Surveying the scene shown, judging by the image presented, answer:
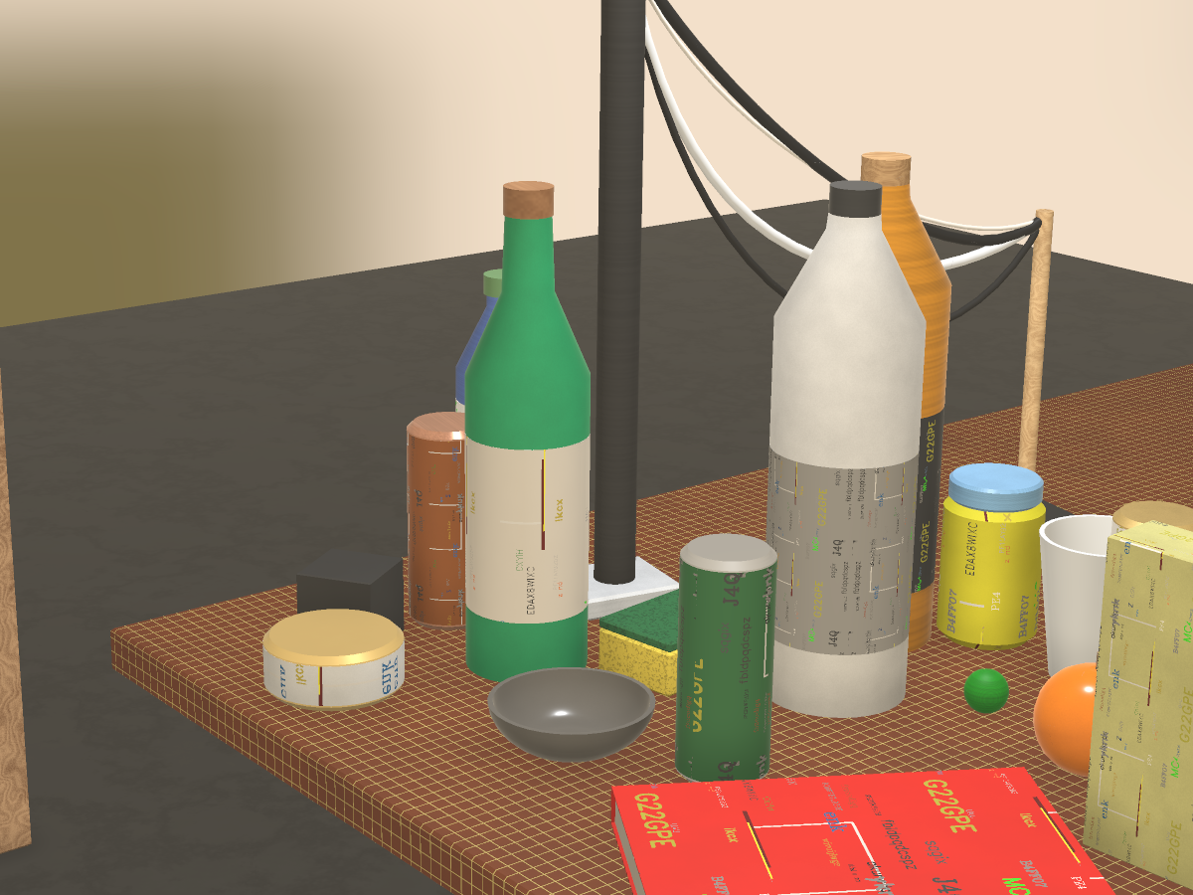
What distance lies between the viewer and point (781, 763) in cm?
132.4

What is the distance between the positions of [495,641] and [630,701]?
0.354 feet

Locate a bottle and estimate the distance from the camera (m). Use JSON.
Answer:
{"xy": [527, 462], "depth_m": 1.384}

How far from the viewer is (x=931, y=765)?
4.343ft

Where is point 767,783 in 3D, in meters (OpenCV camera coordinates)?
(0.092, 0.179, 1.249)

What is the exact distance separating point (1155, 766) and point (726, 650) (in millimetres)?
232

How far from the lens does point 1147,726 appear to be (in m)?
1.185

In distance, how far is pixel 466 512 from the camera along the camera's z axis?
1422mm

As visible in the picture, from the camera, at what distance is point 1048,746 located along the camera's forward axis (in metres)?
1.299

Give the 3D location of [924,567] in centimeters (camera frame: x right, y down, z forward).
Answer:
(20.7, 7.6, 147.5)

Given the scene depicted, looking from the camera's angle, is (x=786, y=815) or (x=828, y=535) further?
(x=828, y=535)

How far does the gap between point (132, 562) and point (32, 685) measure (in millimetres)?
579

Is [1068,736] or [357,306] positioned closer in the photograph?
[1068,736]

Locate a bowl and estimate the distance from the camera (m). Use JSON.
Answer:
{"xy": [571, 712], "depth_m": 1.370}

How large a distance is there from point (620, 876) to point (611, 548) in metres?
0.384

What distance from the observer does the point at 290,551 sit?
4368 millimetres

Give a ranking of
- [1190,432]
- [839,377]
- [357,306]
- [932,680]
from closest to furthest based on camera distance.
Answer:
[839,377]
[932,680]
[1190,432]
[357,306]

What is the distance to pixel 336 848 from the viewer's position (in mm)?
3223

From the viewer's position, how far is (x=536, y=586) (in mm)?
1408
